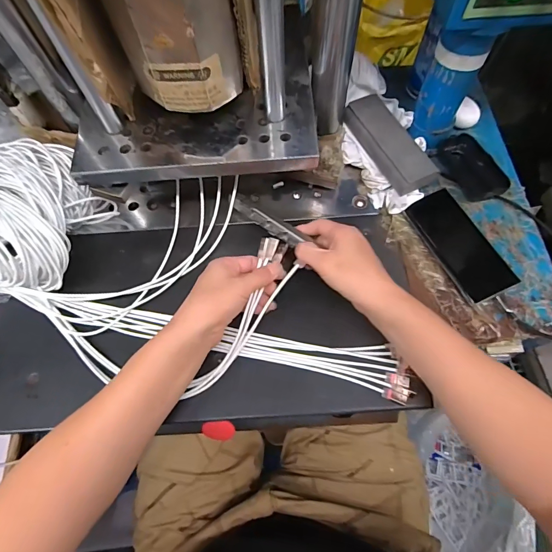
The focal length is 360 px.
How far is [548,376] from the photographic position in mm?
1086

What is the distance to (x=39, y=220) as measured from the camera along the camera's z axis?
1.382 ft

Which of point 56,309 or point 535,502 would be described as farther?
point 56,309

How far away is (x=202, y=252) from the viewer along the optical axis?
492 millimetres

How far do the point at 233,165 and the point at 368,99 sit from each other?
0.25 meters

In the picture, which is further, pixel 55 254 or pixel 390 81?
pixel 390 81

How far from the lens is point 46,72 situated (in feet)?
1.40

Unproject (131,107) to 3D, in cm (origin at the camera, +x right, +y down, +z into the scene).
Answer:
(-17.1, -19.9, 43.1)

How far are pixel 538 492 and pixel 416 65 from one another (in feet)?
1.85

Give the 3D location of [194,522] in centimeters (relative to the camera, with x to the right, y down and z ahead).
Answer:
(-11.1, 33.5, 49.5)

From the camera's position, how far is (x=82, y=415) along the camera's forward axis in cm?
33.2

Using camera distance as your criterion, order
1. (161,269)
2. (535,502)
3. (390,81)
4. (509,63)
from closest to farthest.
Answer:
(535,502), (161,269), (390,81), (509,63)

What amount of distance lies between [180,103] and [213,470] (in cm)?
48.8

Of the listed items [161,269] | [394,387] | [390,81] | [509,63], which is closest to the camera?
[394,387]

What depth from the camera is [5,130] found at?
1.819 ft

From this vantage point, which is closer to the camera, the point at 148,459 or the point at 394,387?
the point at 394,387

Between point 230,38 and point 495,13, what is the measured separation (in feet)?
0.85

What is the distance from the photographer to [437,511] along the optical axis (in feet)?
2.88

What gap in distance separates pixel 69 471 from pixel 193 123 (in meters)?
0.38

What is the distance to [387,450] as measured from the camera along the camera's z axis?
0.53 meters

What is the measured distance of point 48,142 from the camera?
498 mm

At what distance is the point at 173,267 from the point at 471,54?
43.9 cm

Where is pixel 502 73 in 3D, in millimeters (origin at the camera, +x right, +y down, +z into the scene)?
(812, -724, 1304)
